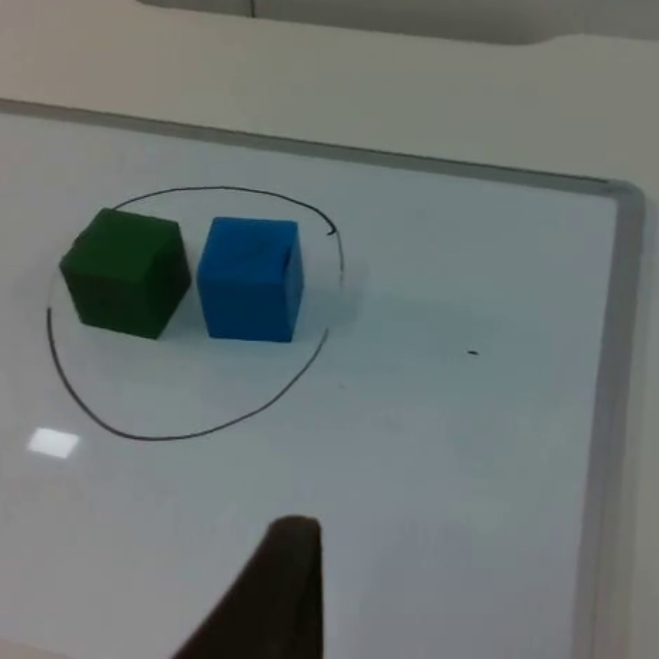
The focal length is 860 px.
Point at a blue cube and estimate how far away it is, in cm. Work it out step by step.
Location: (251, 264)
Edges: (246, 340), (253, 220)
Size in pixels = √((253 - 246)² + (340 - 220)²) = 120 px
Actual size ≈ 6.7 cm
Distance from the camera = focal length · actual size / size in pixels = 860 · 6.7 / 120 = 48.0 cm
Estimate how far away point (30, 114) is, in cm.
64.3
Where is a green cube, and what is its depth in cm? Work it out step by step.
Location: (126, 272)
Edges: (114, 329), (137, 215)
Size in pixels = √((137 - 114)² + (329 - 215)²) = 116 px
Actual size ≈ 6.6 cm
Distance from the camera = focal length · actual size / size in pixels = 860 · 6.6 / 116 = 48.9 cm
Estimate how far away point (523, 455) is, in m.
0.43
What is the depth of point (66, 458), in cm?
44.1
